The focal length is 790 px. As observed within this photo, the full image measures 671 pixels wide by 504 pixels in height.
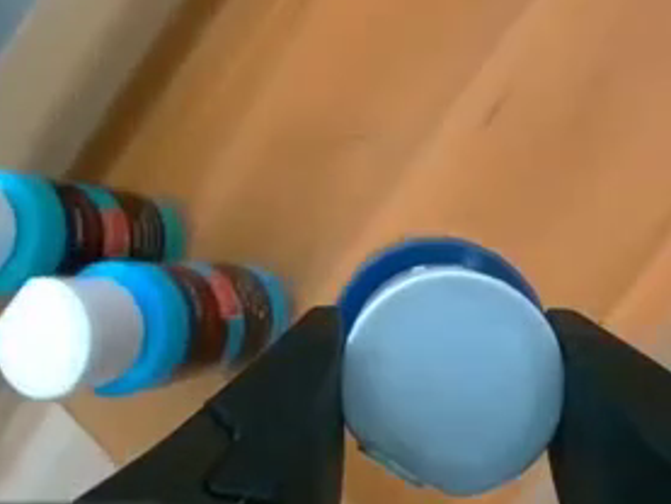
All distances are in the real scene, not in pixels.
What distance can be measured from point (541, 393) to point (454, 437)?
12 millimetres

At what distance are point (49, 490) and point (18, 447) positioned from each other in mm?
21

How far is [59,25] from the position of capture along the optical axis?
234mm

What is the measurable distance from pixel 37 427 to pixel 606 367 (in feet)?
0.86

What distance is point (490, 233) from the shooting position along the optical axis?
9.47 inches

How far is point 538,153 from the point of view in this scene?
0.774ft

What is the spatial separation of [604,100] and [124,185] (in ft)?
0.55

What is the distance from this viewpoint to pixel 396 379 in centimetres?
9.3

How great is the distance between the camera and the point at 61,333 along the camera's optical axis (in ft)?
0.57

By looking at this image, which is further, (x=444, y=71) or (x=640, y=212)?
(x=444, y=71)

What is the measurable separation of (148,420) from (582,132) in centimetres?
16.9

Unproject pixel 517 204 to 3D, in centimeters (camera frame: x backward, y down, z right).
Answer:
(-23.8, -1.5, 5.6)

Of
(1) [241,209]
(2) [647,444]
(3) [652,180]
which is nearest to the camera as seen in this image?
(2) [647,444]

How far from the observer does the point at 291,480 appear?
0.07 m

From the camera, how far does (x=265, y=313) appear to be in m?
0.24

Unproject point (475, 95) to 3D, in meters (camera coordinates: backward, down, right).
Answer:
(-0.243, -0.049, 0.044)

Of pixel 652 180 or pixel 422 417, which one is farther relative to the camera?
pixel 652 180

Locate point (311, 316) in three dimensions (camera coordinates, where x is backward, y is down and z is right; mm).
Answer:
(-106, 9, -3)

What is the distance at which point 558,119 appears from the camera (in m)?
0.23

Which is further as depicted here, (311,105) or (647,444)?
(311,105)

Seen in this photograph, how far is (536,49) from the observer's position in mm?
237

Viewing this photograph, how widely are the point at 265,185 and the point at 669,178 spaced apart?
0.423ft

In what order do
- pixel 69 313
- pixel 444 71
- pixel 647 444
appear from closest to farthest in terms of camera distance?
pixel 647 444 → pixel 69 313 → pixel 444 71
